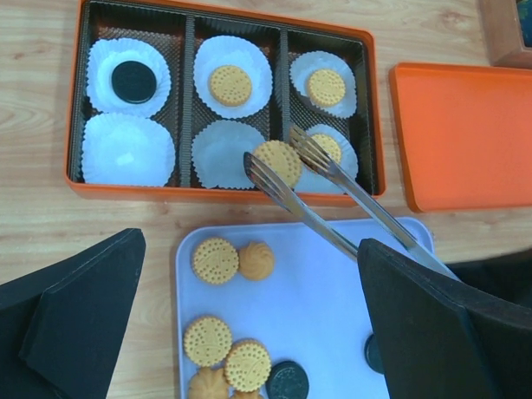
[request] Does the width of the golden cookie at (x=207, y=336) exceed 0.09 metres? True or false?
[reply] false
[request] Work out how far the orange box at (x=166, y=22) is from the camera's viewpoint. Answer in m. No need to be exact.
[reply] 0.40
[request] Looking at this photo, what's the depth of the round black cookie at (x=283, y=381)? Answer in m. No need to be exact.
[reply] 0.38
